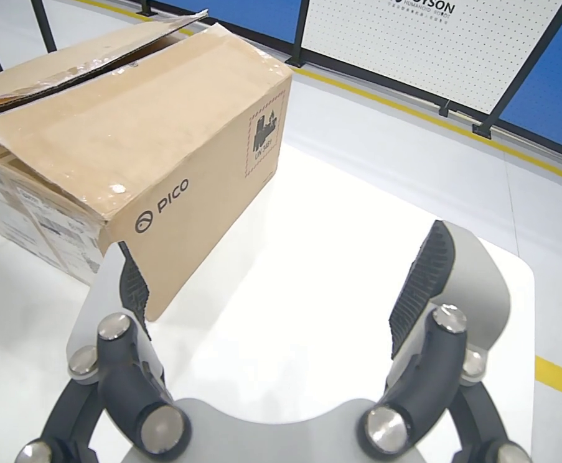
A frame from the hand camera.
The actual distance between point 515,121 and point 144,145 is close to 2.55 metres.
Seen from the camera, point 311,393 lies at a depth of 0.31 metres.
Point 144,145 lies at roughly 0.24 metres from the camera.
